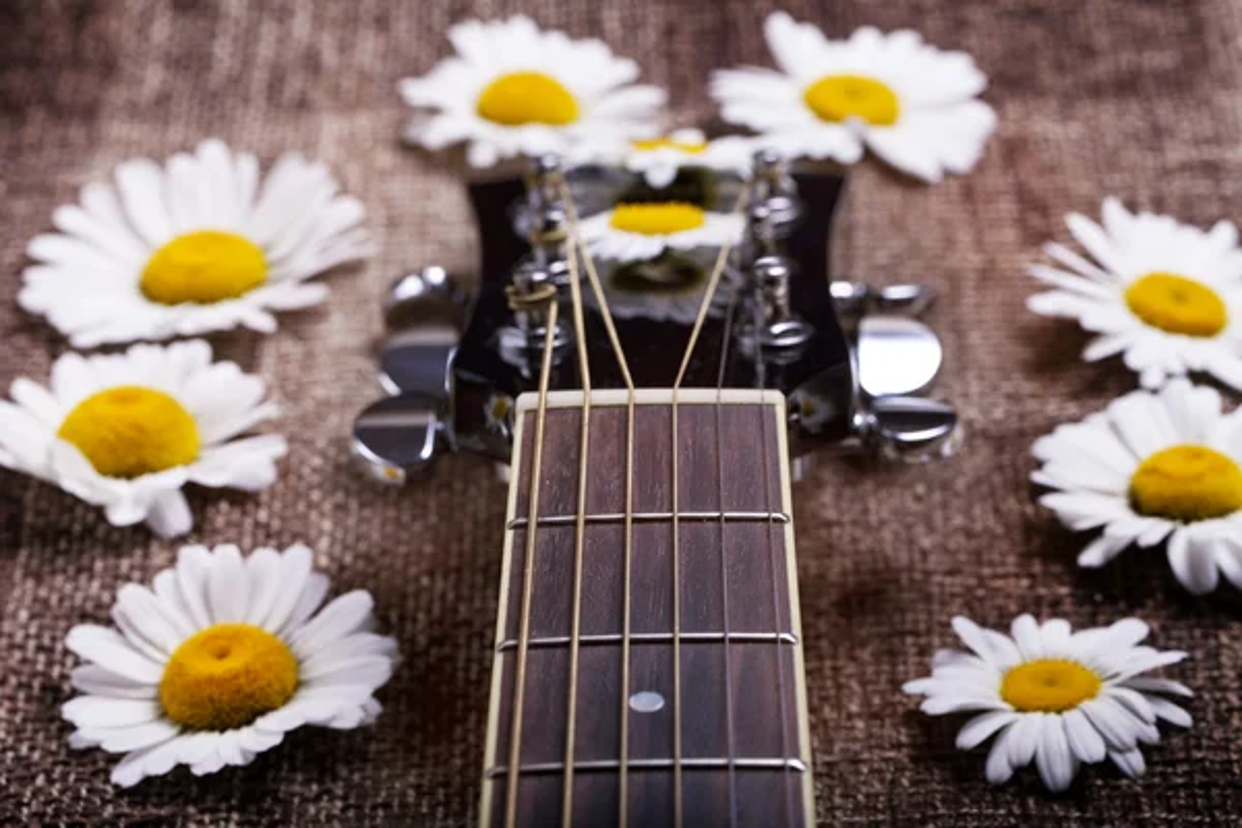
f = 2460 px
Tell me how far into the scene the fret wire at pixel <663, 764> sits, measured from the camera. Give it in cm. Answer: 35.3 cm
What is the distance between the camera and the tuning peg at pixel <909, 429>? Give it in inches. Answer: 16.9 in
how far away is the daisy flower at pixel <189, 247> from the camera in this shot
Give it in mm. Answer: 477 mm
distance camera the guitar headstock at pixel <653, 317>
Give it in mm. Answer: 431 mm
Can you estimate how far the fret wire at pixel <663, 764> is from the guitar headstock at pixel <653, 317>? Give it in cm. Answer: 10.3 cm
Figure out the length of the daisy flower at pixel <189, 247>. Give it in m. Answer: 0.068 m
